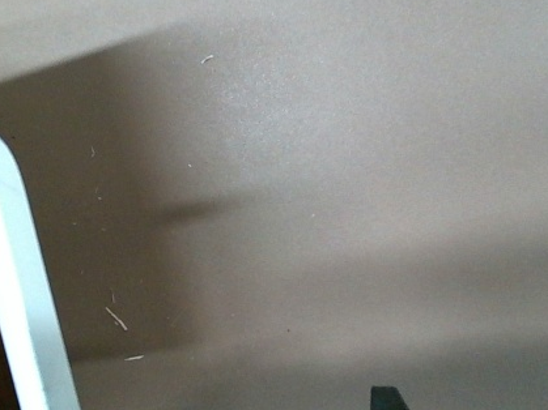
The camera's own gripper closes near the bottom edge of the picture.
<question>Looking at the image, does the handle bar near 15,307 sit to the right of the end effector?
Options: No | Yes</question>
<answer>No</answer>
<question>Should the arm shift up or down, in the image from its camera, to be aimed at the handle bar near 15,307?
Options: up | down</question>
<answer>up</answer>
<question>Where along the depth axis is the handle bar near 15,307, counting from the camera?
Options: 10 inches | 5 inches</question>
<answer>5 inches</answer>
